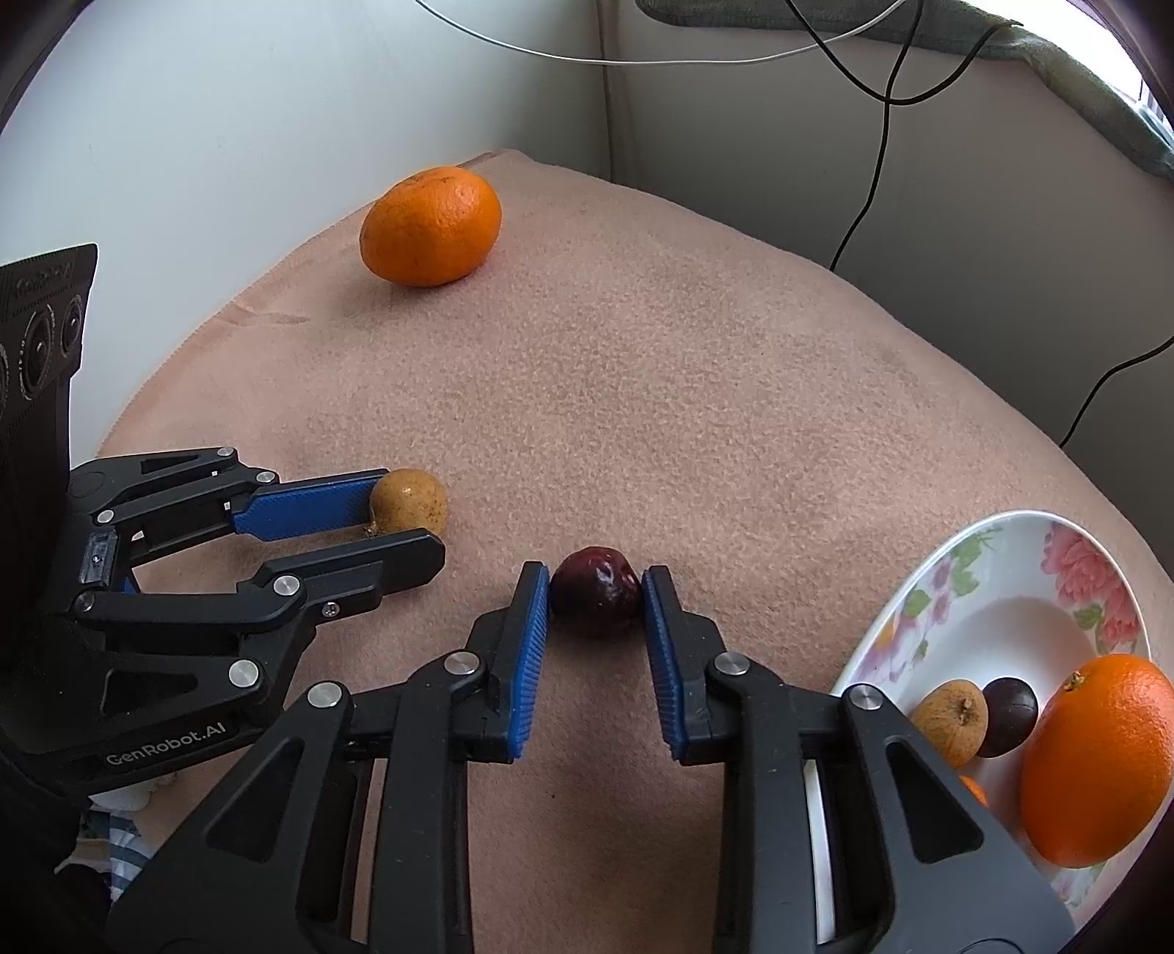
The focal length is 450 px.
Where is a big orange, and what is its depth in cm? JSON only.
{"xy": [438, 223], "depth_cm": 17.7}
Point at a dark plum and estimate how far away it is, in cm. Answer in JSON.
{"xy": [593, 584], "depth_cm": 10.9}
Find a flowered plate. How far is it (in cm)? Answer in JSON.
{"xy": [960, 624], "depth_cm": 9.0}
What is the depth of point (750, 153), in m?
0.29
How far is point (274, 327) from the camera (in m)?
0.21
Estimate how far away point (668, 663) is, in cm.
8.1
